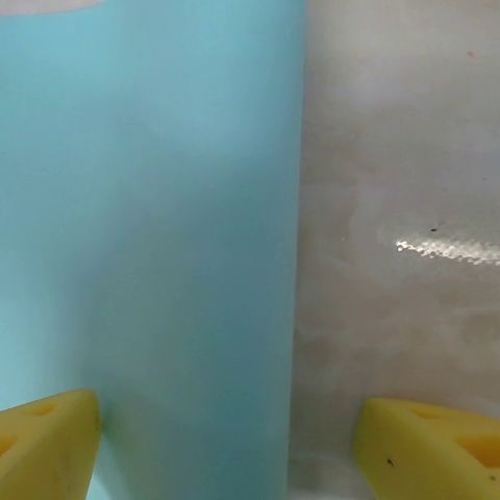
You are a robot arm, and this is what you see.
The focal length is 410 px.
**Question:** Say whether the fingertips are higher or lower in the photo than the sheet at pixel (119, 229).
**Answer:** The fingertips are lower in the photo.

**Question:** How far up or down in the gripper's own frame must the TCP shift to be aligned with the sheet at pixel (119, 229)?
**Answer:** Move 0.040 m up.

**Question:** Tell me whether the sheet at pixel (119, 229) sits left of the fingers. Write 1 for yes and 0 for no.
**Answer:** 1

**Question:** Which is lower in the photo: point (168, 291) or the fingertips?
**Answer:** In the photo, the fingertips appear lower than point (168, 291).

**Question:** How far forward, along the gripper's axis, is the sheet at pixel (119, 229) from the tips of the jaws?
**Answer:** 0.011 m more.

